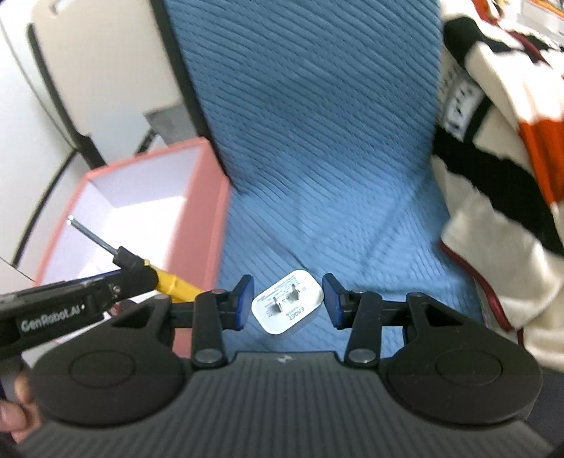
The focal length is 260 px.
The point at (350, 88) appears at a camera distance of 12.0 in.
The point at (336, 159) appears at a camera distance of 15.3 in.
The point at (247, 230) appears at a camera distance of 16.0 in.
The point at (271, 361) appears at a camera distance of 2.2 in.
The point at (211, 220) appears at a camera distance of 13.7 in.
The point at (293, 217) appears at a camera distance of 16.0 in.
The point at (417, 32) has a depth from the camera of 9.2 in.
